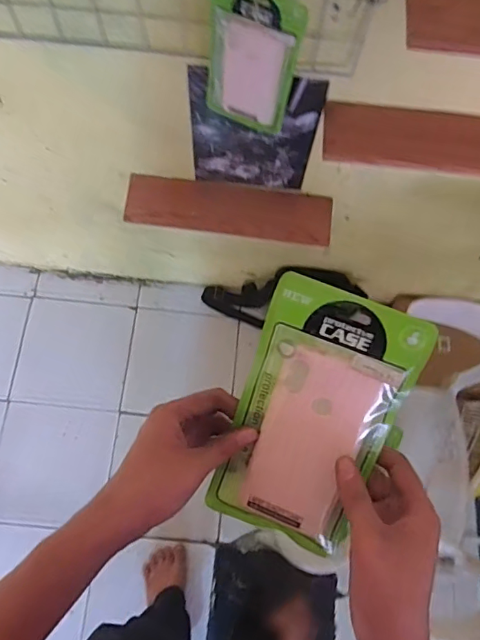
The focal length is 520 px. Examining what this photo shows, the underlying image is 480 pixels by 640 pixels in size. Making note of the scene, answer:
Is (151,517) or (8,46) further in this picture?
(8,46)

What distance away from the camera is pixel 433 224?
1136mm

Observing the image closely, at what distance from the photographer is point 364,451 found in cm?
38.6

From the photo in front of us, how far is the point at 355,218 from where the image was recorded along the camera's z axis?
1121 millimetres

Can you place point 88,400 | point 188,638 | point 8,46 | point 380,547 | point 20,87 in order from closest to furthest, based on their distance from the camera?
point 380,547
point 8,46
point 20,87
point 188,638
point 88,400

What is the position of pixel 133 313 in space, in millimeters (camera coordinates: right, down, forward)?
(-299, -20, 1448)

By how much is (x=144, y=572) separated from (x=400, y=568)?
105.6 centimetres

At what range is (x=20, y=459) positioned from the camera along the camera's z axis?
1340 millimetres

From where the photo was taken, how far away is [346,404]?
0.37 m

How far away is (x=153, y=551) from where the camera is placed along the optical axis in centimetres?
127.3

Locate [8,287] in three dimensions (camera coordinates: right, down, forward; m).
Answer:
(-0.663, -0.094, 1.468)

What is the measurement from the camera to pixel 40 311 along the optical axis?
4.750ft

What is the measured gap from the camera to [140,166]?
3.158 ft

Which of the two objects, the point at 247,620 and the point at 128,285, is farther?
the point at 128,285

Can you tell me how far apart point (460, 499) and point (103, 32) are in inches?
38.20

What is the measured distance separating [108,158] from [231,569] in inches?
38.64

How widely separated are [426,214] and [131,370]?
0.85 m

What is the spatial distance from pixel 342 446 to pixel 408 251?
0.96m

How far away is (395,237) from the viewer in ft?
3.96

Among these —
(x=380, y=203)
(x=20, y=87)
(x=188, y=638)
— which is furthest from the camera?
(x=188, y=638)

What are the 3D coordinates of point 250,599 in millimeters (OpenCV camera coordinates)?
(25, 660, 1244)

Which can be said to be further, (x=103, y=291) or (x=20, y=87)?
(x=103, y=291)

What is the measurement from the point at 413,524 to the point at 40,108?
2.686ft
